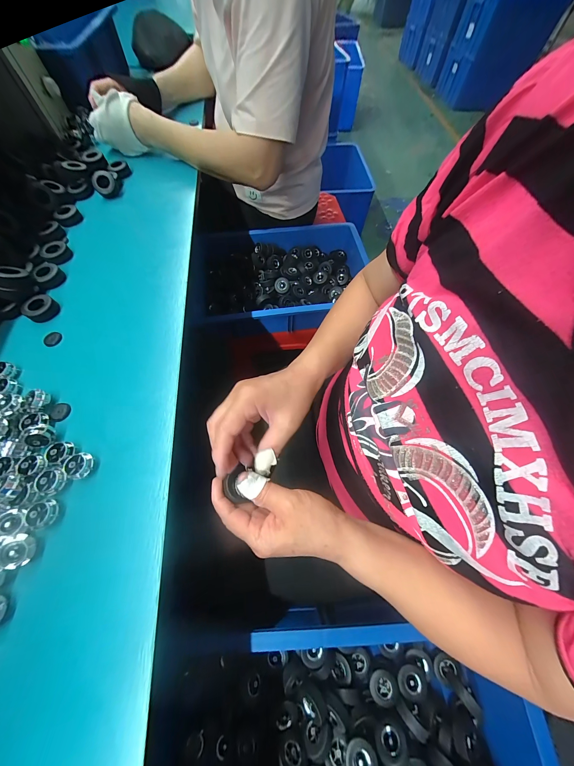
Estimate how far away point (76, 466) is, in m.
0.247
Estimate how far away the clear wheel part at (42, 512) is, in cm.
23.6
